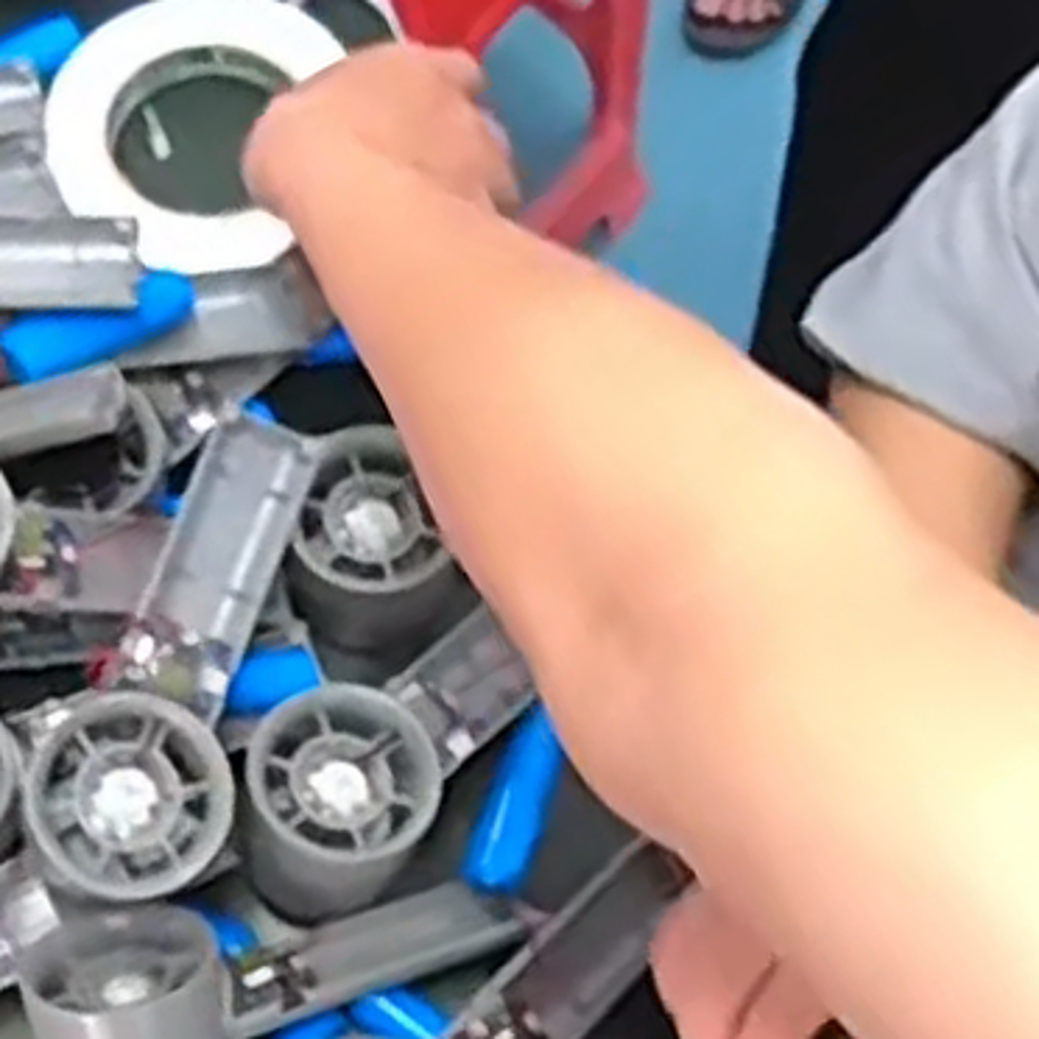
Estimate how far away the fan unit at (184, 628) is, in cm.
51.7
